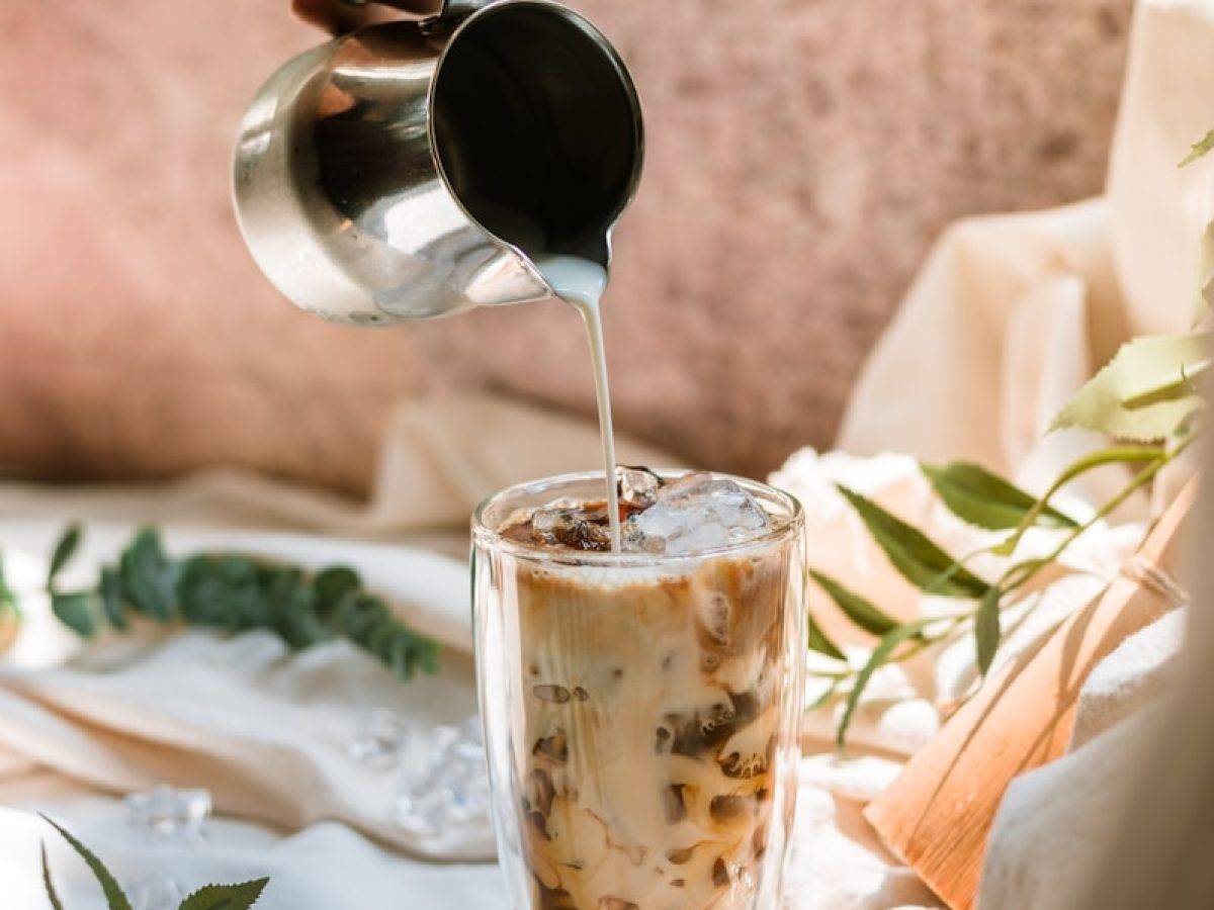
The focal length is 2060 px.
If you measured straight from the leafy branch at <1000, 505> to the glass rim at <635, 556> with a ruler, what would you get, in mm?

144 mm

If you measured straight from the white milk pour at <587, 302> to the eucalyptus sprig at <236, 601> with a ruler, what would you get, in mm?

249 mm

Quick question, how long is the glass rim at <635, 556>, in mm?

78 mm

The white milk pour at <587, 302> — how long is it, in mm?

73 mm

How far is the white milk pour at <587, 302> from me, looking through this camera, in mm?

505 mm

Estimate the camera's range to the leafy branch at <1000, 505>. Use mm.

568 mm

